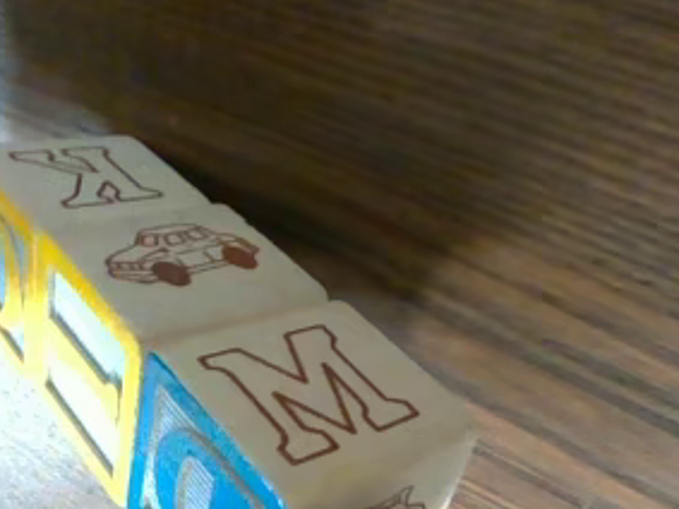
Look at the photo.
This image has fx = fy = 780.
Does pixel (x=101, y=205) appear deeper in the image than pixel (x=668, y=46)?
Yep.

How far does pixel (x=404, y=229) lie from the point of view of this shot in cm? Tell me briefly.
Estimated at 12.4 centimetres.

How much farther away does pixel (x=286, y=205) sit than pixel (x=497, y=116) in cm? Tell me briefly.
Pixel (x=286, y=205) is farther by 2.5 centimetres.

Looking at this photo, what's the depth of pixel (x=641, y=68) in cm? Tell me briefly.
Close to 9.8 centimetres.

